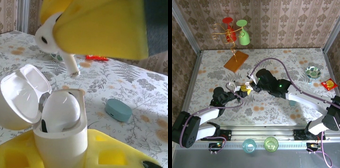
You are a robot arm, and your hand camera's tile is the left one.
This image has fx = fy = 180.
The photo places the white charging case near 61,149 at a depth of 0.065 metres.
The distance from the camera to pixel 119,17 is 0.063 metres.
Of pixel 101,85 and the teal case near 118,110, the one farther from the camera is pixel 101,85.
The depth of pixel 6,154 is 0.066 metres.
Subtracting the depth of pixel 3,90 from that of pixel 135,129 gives 0.339 metres.
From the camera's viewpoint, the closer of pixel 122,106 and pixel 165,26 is pixel 165,26.
